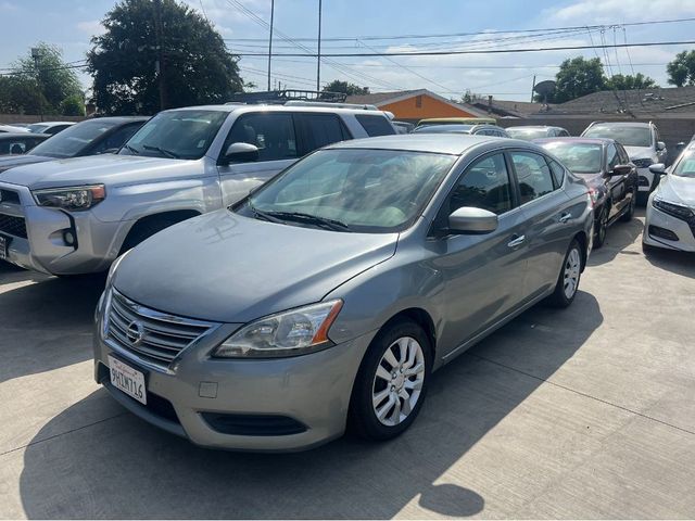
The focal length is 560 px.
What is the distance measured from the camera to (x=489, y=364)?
13.8ft

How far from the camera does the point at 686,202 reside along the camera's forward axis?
22.9 ft

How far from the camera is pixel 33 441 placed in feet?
10.2

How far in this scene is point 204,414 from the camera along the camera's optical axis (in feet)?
8.61

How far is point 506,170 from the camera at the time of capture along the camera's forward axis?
14.1ft

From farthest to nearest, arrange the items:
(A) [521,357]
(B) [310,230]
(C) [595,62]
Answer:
1. (C) [595,62]
2. (A) [521,357]
3. (B) [310,230]

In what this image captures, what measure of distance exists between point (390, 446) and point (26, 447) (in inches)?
78.2

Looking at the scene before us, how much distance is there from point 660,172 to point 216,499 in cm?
803

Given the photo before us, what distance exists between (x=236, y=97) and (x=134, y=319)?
8.50 meters

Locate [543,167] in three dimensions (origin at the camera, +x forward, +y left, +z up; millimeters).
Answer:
(4945, -1731, 820)

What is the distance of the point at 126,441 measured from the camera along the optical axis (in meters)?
3.11

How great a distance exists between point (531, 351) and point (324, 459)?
219cm

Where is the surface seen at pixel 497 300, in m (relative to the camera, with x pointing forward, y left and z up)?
(3.96, -1.06, -0.28)

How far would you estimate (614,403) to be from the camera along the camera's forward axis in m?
3.65

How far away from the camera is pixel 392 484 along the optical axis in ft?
9.11

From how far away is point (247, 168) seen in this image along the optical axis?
18.9ft

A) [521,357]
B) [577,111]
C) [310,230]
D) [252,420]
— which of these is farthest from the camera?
[577,111]

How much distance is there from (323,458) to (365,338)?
2.42 feet

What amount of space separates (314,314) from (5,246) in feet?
11.6

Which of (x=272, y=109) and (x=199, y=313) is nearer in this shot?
(x=199, y=313)

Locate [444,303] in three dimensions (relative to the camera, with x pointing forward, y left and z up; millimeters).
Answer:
(3355, -582, -257)

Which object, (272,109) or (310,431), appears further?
(272,109)

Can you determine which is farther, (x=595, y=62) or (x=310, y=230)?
(x=595, y=62)
